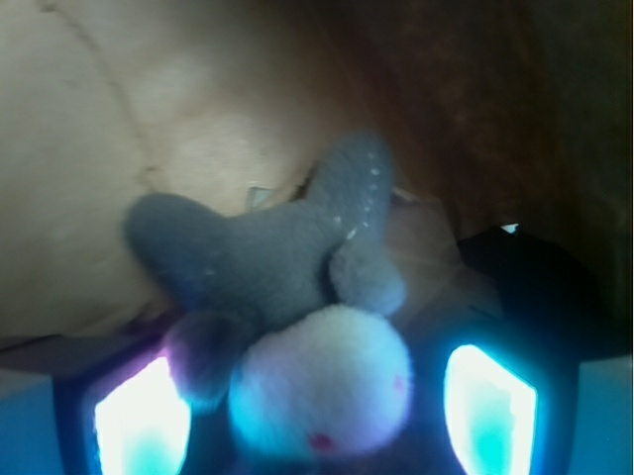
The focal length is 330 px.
(1) When you look at this picture and think about how far things are from the camera, which would you say is nearer, pixel (142, 125) or pixel (355, 63)?
Solution: pixel (142, 125)
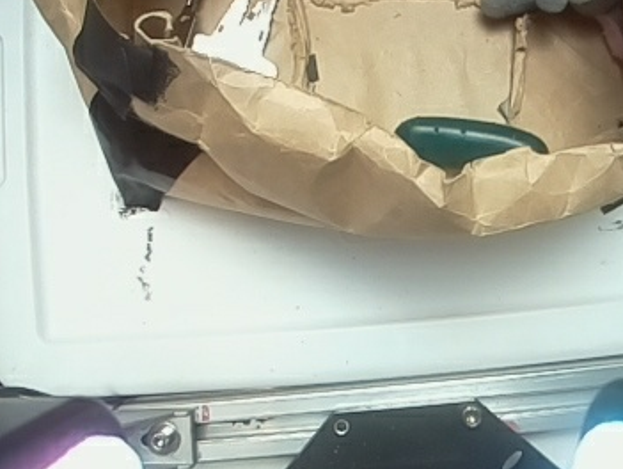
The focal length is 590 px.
(2) When you look at this picture and think about how far things are from the camera, which would you say is nearer, pixel (103, 345) or pixel (164, 89)?
Solution: pixel (164, 89)
